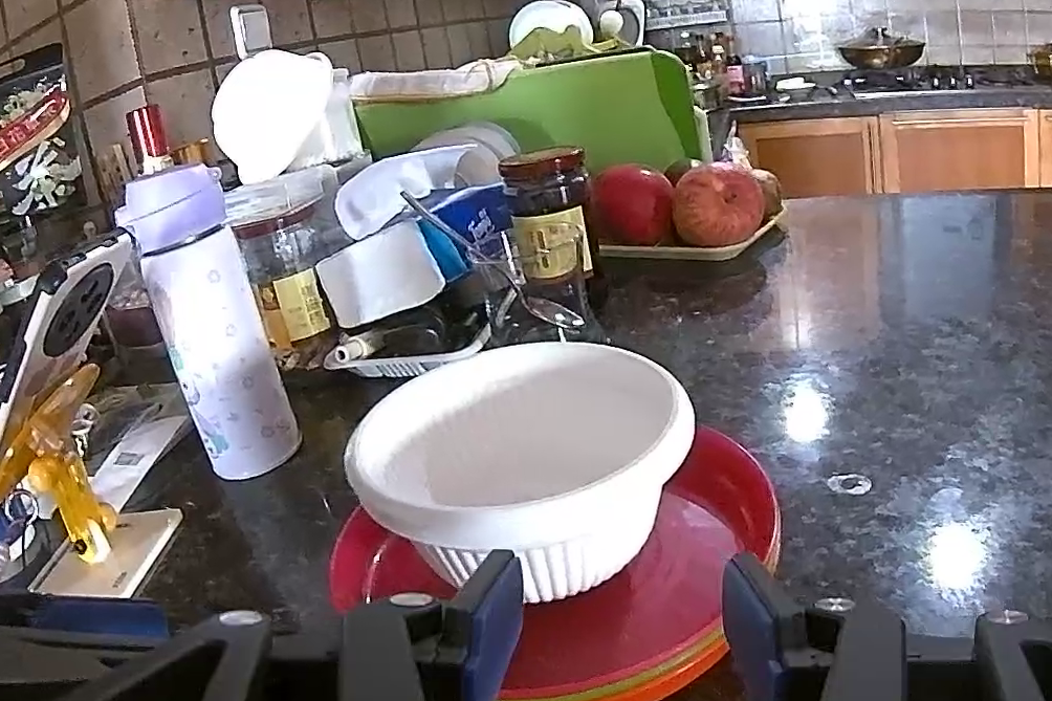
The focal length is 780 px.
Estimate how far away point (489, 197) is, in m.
0.63
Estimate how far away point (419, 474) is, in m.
0.29
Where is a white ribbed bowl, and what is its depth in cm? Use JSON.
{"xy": [546, 453], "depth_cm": 31.7}
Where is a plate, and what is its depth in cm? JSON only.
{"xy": [651, 614], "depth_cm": 28.4}
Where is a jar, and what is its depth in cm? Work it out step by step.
Location: (546, 183)
Edges: (540, 150), (561, 281)
Apparent span = sqrt((561 - 540)**2 + (281 - 150)**2) = 133 px
Real span ~ 9.7 cm
Distance from the camera = focal length * real span / apparent span = 780 * 9.7 / 133 = 56.9 cm
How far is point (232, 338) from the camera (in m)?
0.42
